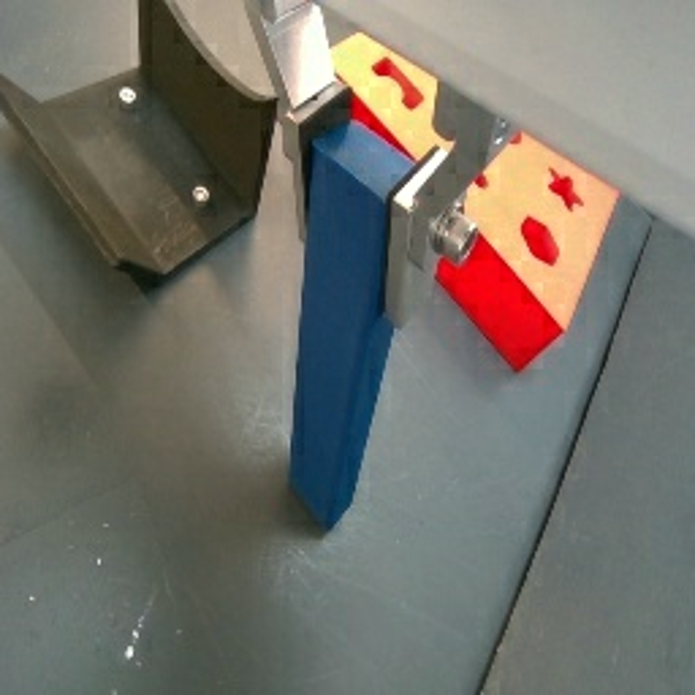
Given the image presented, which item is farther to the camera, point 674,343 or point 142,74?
point 674,343

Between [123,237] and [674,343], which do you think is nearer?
[123,237]

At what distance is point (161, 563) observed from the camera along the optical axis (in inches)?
7.75

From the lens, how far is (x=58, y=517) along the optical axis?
0.19 metres

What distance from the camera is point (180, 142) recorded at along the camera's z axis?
11.28 inches

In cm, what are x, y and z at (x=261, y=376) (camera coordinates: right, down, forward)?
(-4.6, 1.3, 25.1)

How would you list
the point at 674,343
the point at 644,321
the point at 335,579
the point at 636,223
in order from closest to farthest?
1. the point at 335,579
2. the point at 674,343
3. the point at 644,321
4. the point at 636,223

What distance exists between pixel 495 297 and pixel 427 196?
0.21 m

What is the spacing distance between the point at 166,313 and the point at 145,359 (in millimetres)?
25

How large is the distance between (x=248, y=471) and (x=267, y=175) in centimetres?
16.9

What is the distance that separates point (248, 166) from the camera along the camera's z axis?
267mm

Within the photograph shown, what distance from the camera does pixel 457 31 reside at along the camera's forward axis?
0.07 meters

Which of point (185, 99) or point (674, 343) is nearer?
point (185, 99)

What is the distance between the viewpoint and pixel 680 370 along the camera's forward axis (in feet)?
1.05

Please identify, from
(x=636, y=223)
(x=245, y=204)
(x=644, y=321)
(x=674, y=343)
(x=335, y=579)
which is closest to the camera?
(x=335, y=579)

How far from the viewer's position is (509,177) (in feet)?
1.09

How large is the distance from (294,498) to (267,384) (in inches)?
2.07

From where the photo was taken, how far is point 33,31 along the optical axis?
0.29m

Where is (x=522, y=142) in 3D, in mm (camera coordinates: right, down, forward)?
(157, -132, 361)

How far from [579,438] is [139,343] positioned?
30.0cm

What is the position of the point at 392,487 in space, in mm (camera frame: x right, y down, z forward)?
(31, 63, 253)

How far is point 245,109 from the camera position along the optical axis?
0.25 metres

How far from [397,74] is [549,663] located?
31.8cm
